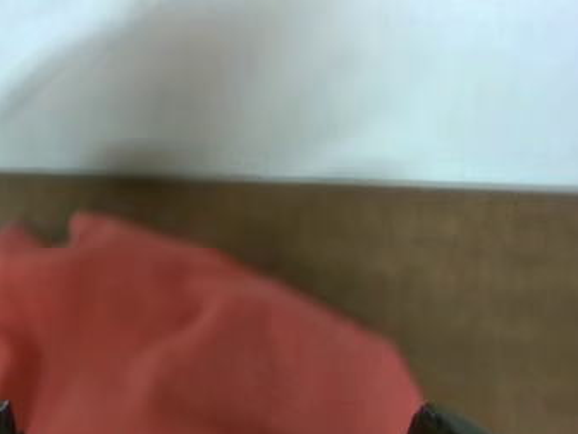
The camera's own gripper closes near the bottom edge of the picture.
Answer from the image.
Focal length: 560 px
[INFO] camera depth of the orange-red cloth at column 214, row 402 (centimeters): 18
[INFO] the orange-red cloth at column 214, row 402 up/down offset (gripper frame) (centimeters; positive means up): -6
